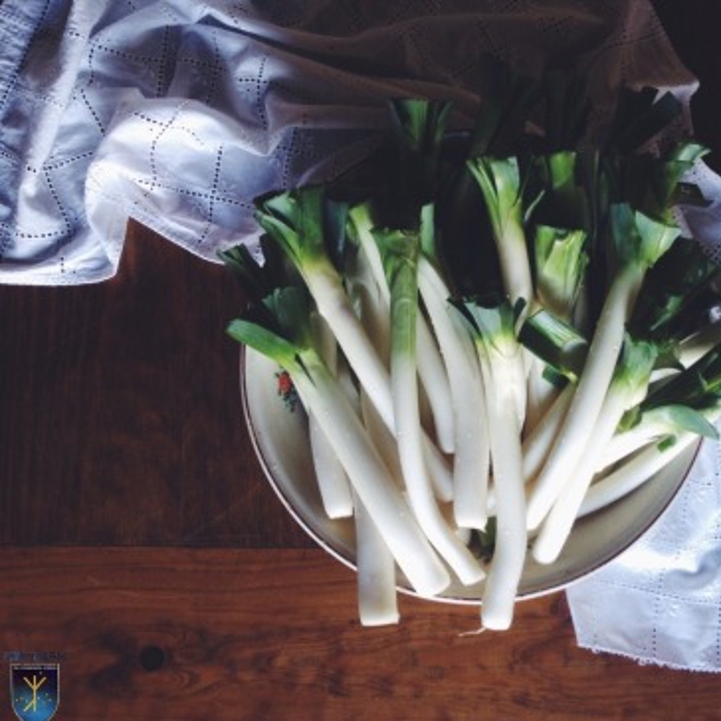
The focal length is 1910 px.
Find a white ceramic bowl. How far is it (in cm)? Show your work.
Position in the image: (337, 535)
Opposite edges: (254, 444), (630, 543)
Size in the image = √((630 - 254)² + (543 - 444)²) = 389 px
True size ≈ 26.3 cm
Distance = focal length · true size / size in the image = 1910 · 26.3 / 389 = 129.1 cm
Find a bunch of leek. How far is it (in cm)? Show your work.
Position in the image: (492, 331)
Opposite edges: (361, 617), (626, 94)
Size in the image = √((626 - 361)² + (617 - 94)²) = 586 px
True size ≈ 38.2 cm
Distance = focal length · true size / size in the image = 1910 · 38.2 / 586 = 124.5 cm
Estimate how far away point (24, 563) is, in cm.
141.6
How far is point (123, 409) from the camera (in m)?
1.414
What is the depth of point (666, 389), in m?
1.254
